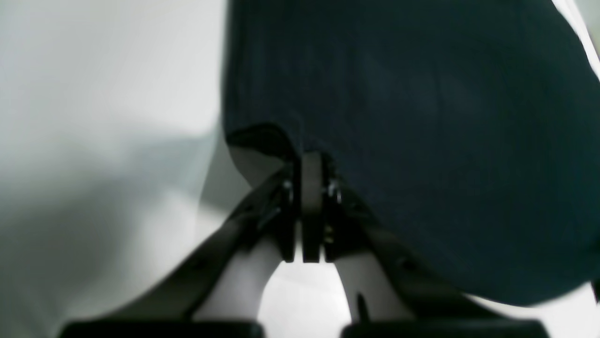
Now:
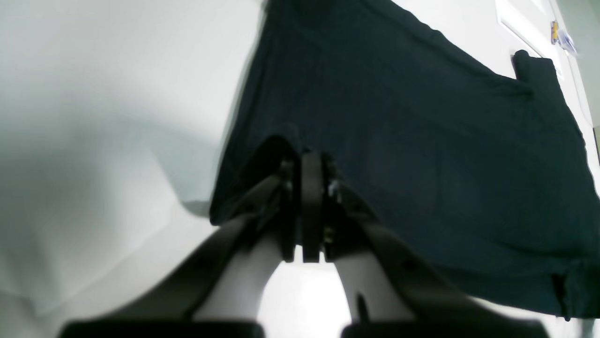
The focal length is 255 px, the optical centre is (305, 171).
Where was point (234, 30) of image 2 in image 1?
out of view
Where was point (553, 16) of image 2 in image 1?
out of view
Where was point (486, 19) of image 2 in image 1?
out of view
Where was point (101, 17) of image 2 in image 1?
out of view
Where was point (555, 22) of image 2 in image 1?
out of view
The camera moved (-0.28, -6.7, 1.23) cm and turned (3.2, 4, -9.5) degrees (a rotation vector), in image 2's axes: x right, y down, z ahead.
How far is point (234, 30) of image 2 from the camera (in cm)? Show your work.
In image 1: out of view, so can't triangulate
Depth ≈ 23.9 cm
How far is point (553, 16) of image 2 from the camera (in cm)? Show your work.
In image 1: out of view, so can't triangulate
Depth ≈ 62.6 cm
